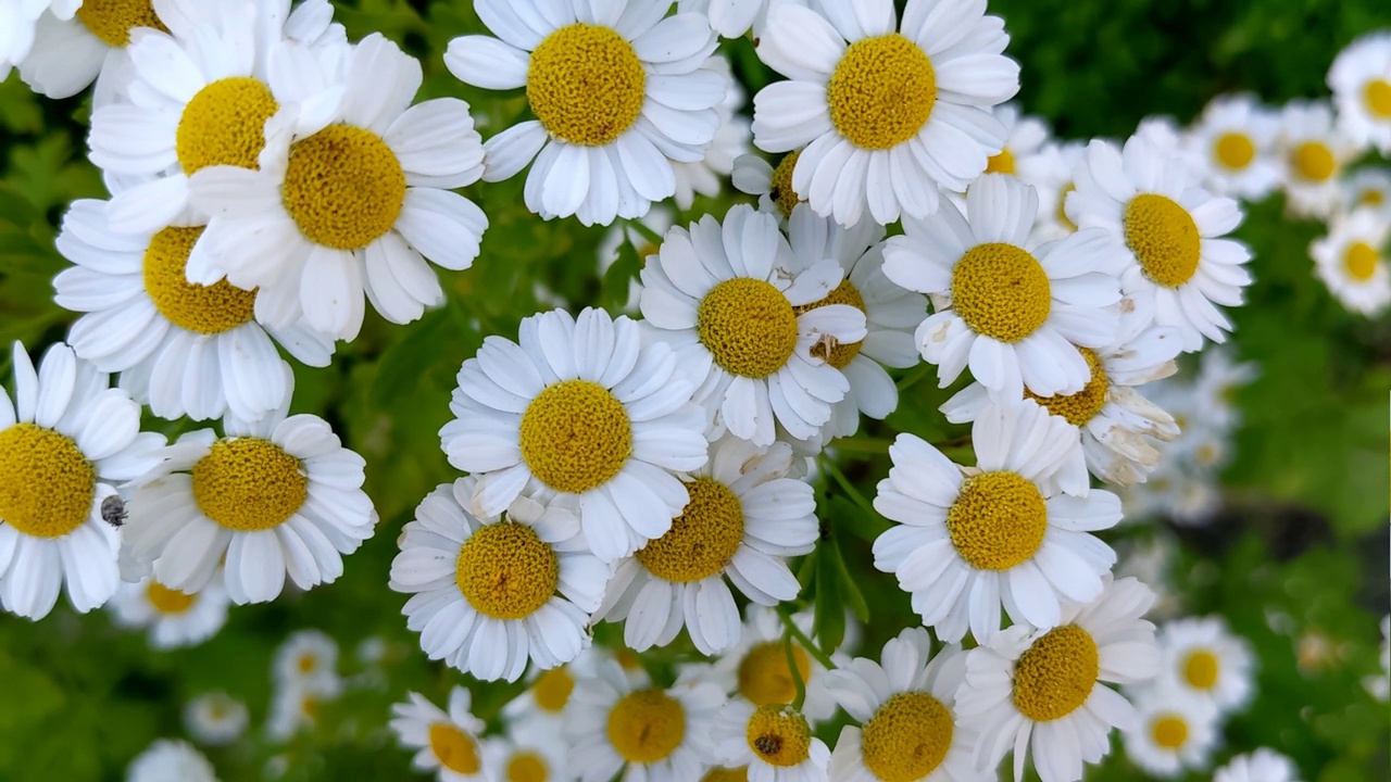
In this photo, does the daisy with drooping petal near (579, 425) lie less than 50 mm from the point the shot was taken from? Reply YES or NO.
NO
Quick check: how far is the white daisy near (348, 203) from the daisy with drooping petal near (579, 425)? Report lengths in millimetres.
23 mm
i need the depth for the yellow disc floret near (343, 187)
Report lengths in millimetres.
95 mm
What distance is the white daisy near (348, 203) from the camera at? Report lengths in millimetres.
96 mm
